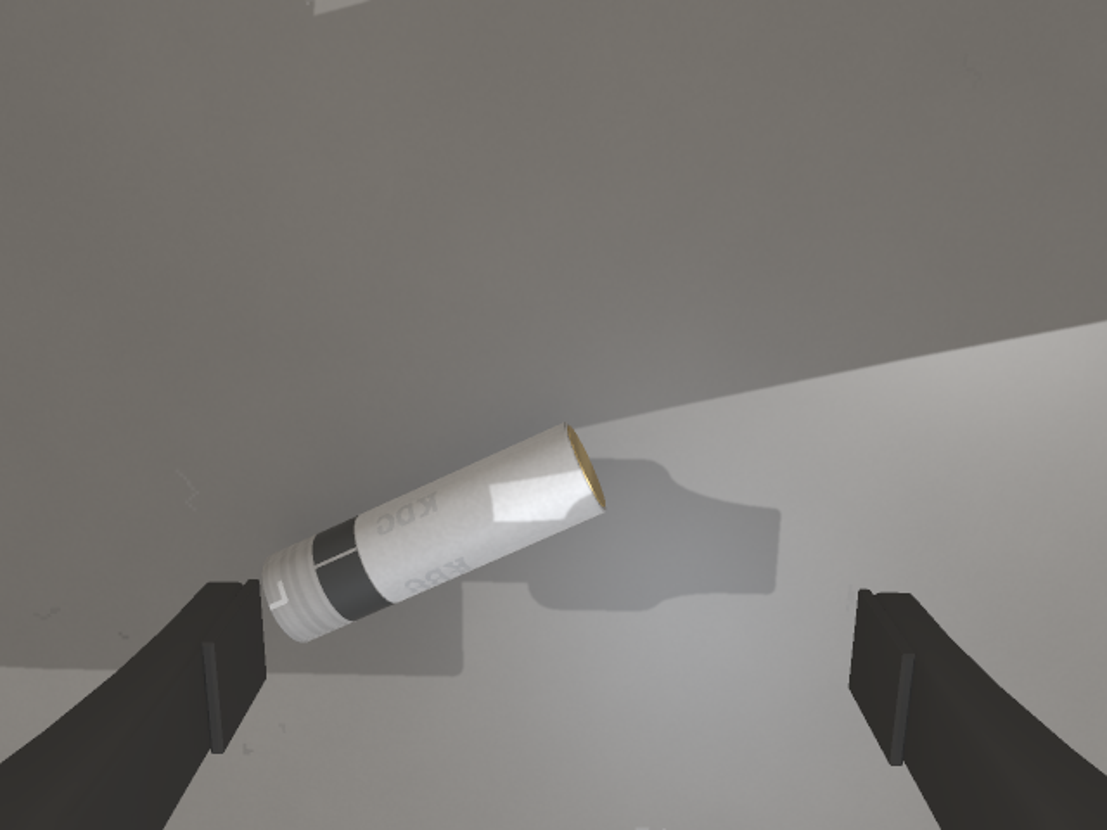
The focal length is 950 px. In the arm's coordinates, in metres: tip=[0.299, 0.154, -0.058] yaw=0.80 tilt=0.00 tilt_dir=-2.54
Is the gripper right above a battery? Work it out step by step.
Battery: at (433, 535)
Spot straight below the gripper: (559, 552)
Gap right in the picture ≈ -0.018 m
Gap up in the picture ≈ 0.008 m
Picture right, in the arm's axes = (cos(yaw), sin(yaw)) = (cos(0.80), sin(0.80)) = (0.697, 0.717)
Picture up, in the arm's axes = (-sin(yaw), cos(yaw)) = (-0.717, 0.697)
Move = gap right · picture right + gap up · picture up = -0.018 · (0.697, 0.717) + 0.008 · (-0.717, 0.697) = (-0.018, -0.007) m
Target = tip + move = (0.299, 0.154) + (-0.018, -0.007) = (0.281, 0.147) m
Length of the move = √((-0.018)² + (-0.007)²) = 0.019 m
Lined up (within 0.02 m)? 0.019 < 0.02, so yes
